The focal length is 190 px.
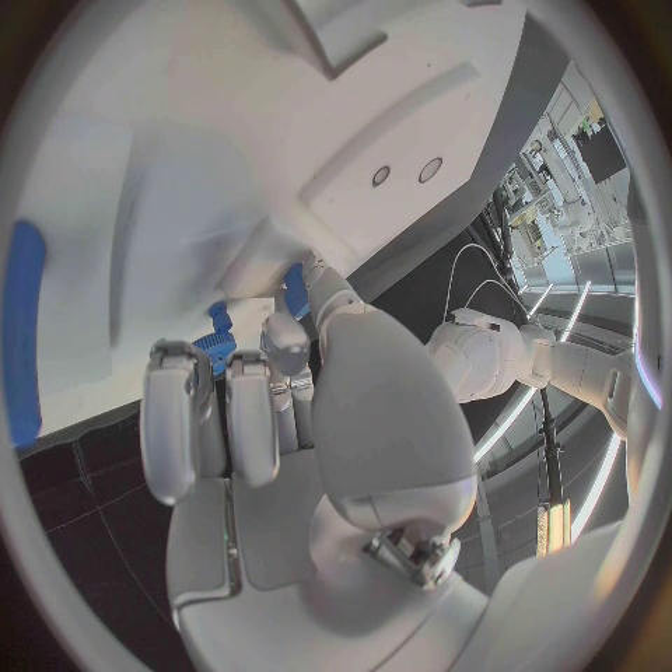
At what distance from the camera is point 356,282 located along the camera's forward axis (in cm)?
29.0

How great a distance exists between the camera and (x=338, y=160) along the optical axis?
0.245ft

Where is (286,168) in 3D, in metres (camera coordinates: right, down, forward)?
(-0.019, -0.057, 0.067)

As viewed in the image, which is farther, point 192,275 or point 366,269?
point 366,269

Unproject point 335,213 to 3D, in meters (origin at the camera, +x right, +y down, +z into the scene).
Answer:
(0.003, -0.057, 0.102)

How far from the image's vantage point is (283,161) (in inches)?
2.49

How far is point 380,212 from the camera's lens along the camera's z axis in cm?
13.0

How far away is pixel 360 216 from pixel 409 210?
7.2 centimetres

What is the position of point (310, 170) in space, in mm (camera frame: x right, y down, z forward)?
(-9, -61, 74)

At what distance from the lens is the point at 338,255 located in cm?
16.6

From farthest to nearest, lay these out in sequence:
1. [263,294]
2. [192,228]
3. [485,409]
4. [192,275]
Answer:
[485,409] > [263,294] > [192,275] > [192,228]

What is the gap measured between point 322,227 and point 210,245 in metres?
0.07

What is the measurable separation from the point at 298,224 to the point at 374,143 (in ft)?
0.18

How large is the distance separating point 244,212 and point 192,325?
8.6 centimetres

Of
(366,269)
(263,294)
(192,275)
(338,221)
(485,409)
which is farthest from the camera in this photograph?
(485,409)

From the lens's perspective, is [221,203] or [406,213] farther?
[406,213]

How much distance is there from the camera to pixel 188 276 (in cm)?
7.9

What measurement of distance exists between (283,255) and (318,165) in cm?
5.1

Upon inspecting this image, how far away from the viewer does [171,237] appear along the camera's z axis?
5.6 cm

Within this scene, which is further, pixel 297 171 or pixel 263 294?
pixel 263 294

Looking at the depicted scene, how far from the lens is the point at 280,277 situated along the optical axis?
0.432 feet

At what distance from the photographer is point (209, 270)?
8.8cm

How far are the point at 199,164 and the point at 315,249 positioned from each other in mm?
93
